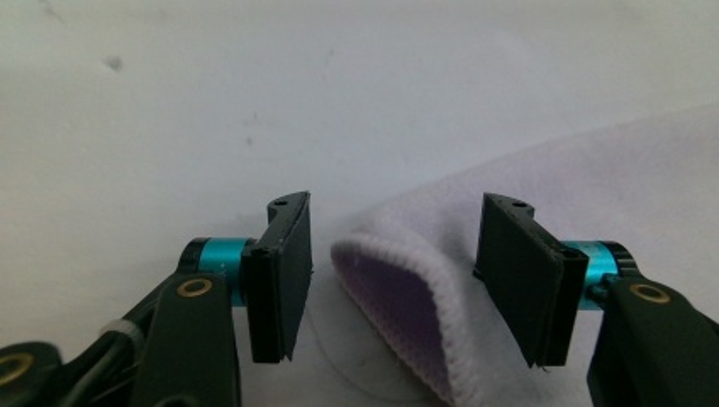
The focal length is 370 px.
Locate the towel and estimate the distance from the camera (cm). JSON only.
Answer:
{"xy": [424, 287], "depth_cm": 9.0}

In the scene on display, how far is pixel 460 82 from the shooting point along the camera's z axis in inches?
6.86

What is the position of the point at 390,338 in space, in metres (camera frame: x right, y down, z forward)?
(0.008, 0.033, 0.091)

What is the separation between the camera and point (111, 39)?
139 millimetres

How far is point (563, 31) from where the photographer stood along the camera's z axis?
224mm

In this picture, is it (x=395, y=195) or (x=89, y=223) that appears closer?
(x=89, y=223)

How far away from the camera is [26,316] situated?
0.089 metres

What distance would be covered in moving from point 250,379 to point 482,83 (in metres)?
0.159

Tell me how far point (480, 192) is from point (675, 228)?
0.323ft

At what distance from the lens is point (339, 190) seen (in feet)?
0.418

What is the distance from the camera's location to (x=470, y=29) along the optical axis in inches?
7.89

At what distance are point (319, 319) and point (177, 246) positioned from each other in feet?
0.150

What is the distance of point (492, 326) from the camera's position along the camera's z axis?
0.095 m

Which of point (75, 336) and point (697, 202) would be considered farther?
point (697, 202)

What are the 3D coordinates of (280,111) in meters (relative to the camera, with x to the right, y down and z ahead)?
(-0.030, -0.035, 0.140)

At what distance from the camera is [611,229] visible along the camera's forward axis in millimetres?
148

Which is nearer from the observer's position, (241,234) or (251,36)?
(241,234)
